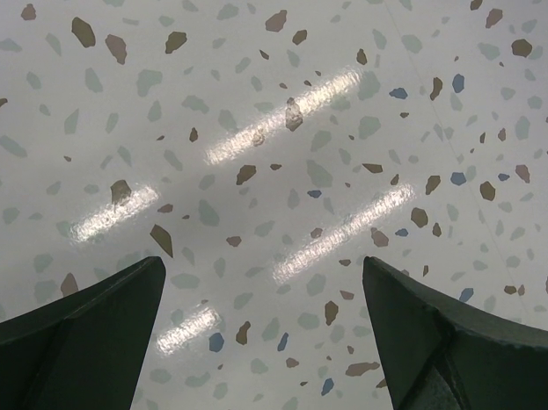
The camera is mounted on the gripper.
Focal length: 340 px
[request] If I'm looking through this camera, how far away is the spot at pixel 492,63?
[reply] 29.3 centimeters
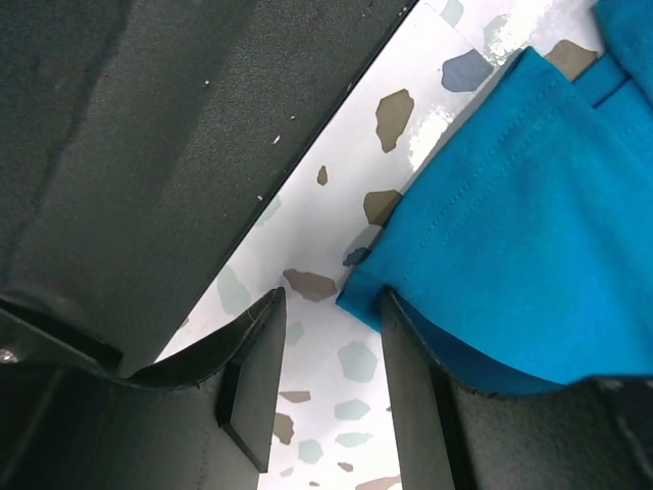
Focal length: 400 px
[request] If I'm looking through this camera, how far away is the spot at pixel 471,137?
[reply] 12.9 centimeters
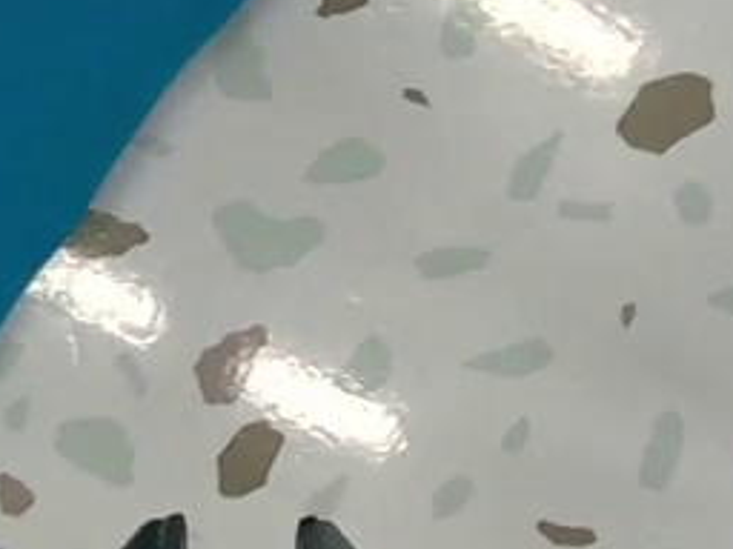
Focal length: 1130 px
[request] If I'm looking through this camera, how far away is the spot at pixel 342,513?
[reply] 25.5 centimeters
